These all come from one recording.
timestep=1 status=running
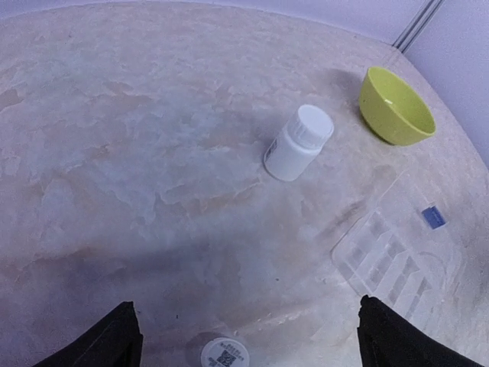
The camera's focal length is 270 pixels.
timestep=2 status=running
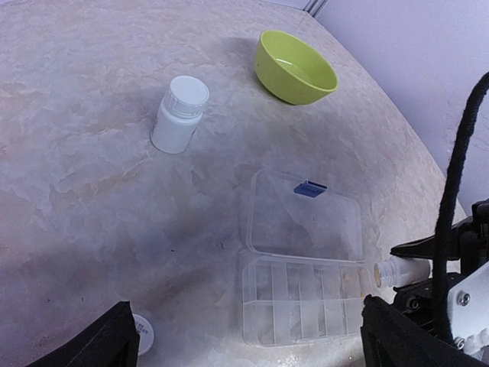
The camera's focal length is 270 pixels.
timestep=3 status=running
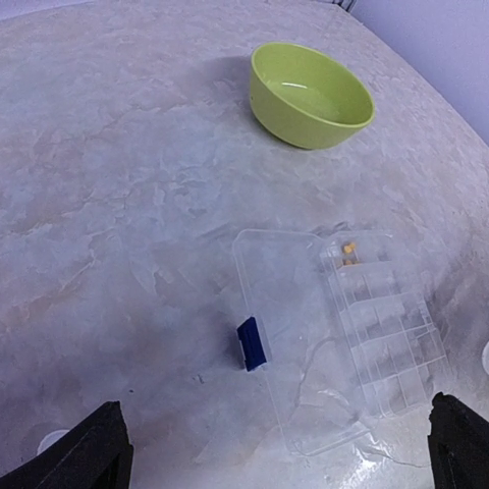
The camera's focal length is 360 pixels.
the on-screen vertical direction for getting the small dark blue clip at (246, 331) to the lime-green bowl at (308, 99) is up
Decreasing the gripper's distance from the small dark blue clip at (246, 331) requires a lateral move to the left.
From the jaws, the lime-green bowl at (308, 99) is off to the right as seen in the photo.
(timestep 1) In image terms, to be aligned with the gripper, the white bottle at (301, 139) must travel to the left.
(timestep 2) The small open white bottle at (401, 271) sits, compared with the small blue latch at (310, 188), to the right in the photo.
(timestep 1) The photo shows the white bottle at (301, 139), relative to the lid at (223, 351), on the right.
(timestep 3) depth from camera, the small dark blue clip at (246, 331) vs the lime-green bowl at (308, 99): closer
